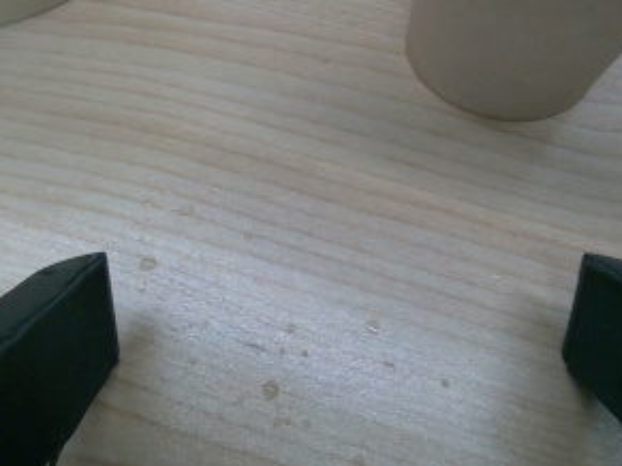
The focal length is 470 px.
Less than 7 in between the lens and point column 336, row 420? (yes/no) yes
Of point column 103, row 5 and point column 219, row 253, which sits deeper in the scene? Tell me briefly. Point column 103, row 5 is farther.
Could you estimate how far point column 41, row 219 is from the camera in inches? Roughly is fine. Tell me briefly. Maybe 4 in.
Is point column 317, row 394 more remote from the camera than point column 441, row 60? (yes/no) no
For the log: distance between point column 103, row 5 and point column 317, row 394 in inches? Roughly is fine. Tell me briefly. Around 5 in, point to point.
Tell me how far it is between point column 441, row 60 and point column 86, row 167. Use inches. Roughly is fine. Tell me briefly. roughly 4 in
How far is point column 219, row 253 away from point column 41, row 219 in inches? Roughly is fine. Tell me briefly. Straight line: 2 in.
